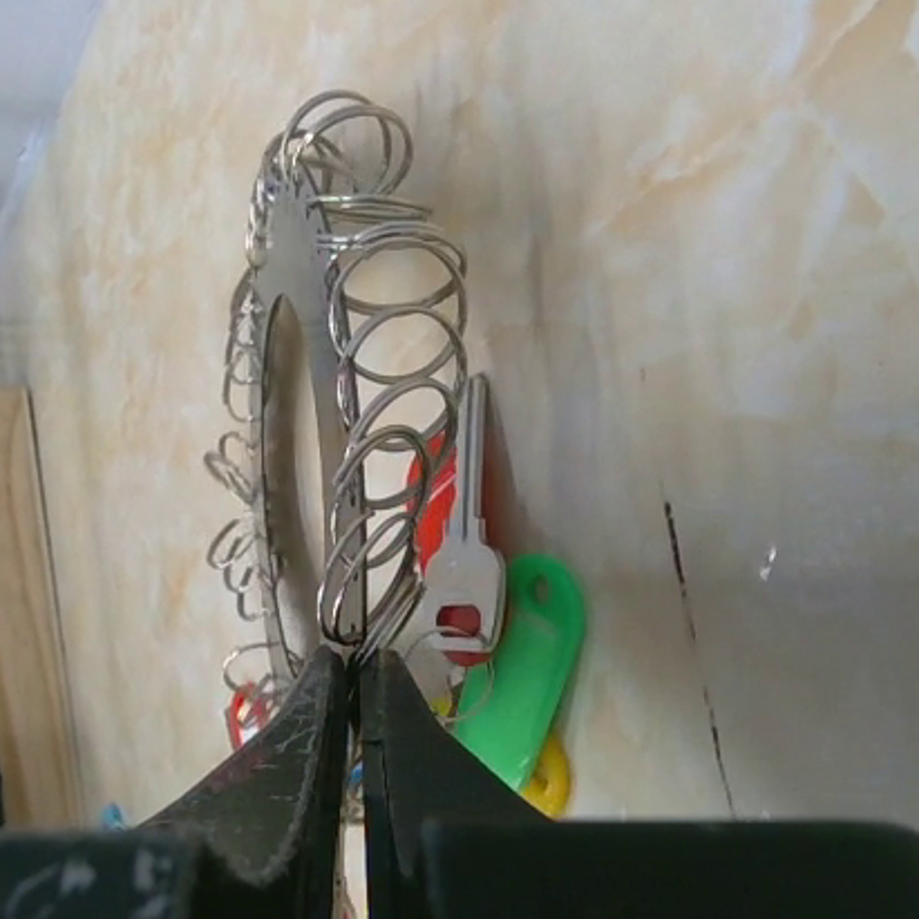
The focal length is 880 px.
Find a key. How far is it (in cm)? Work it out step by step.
Pixel: (463, 571)
Edges: (465, 399), (465, 665)
Span in the image = 665 - 399 = 266 px
Physical span ≈ 5.0 cm
Distance from the camera = focal length · physical span / span in the image = 880 · 5.0 / 266 = 16.5 cm
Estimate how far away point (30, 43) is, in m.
0.410
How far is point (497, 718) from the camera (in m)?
0.164
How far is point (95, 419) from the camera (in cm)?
45.1
